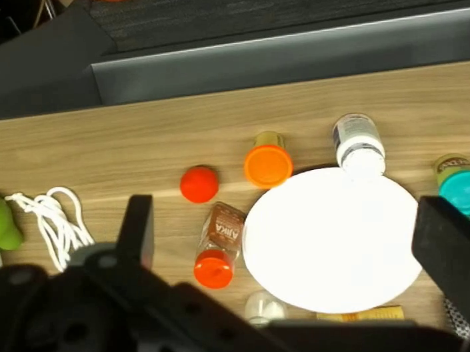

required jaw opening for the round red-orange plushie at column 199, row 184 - 46 millimetres
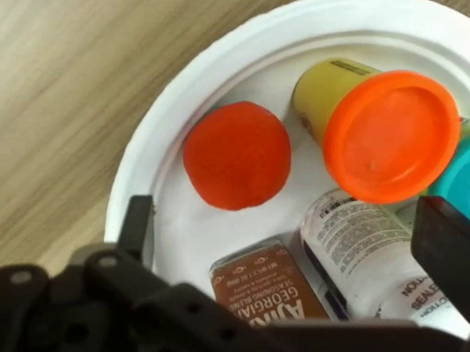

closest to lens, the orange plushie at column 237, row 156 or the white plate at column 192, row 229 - the orange plushie
